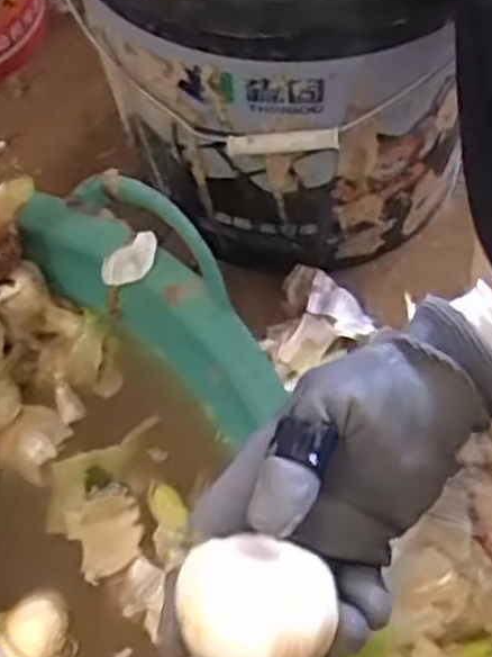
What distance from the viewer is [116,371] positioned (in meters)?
0.60

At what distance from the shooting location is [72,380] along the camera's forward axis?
600mm

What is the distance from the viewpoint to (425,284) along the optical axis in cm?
74.9

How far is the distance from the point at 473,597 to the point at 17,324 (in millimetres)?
326

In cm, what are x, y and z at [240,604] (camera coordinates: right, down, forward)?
(-0.1, 8.8, 29.8)

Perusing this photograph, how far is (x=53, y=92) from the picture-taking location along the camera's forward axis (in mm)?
898

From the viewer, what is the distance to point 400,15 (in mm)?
457

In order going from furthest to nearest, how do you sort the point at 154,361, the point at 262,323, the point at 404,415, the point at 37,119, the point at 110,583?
the point at 37,119 → the point at 262,323 → the point at 154,361 → the point at 110,583 → the point at 404,415

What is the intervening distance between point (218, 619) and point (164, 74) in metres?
0.37

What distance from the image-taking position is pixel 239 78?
52.4 cm

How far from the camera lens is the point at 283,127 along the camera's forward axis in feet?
1.84

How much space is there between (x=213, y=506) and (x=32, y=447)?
0.27 meters

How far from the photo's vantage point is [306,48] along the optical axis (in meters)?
0.49

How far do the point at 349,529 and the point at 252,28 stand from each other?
0.27 meters

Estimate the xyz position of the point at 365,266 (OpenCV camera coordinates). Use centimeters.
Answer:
(10.7, -5.7, 75.2)

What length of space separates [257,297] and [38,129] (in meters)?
0.31

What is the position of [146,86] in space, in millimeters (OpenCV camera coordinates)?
(-69, -168, 572)

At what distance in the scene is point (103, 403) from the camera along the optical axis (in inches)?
23.39

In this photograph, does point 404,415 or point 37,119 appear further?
point 37,119

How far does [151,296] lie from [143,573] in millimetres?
165

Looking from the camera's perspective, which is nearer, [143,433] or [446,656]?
[446,656]

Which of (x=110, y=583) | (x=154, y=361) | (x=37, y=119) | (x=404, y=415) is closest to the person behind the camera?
(x=404, y=415)

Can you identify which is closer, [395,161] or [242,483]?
[242,483]
